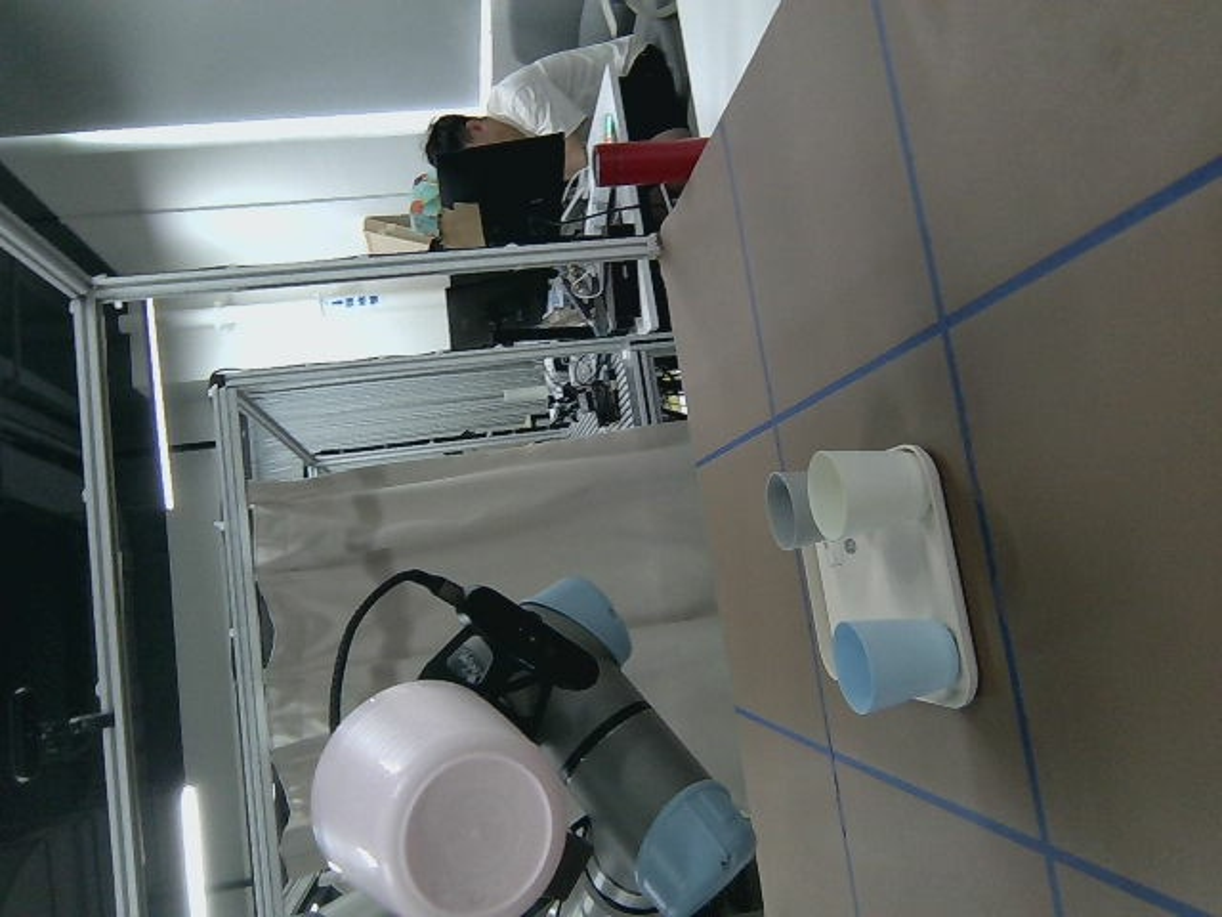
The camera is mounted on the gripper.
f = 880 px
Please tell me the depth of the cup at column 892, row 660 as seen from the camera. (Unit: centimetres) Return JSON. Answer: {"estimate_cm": 71}
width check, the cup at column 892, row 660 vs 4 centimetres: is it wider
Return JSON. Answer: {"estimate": true}
